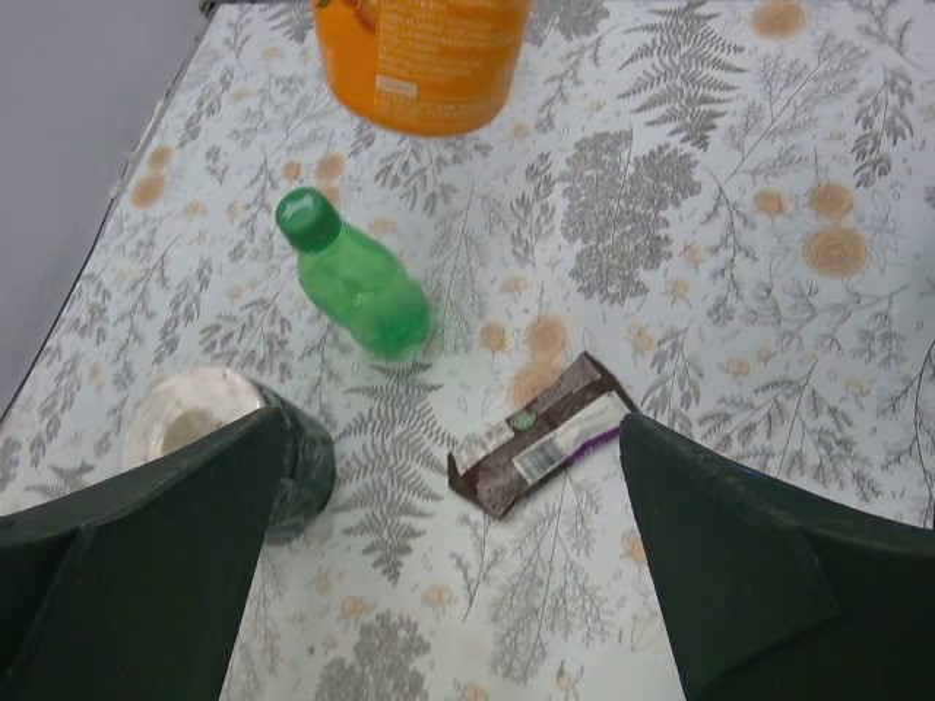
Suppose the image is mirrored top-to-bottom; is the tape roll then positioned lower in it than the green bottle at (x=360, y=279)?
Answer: no
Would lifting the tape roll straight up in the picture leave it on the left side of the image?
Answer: yes
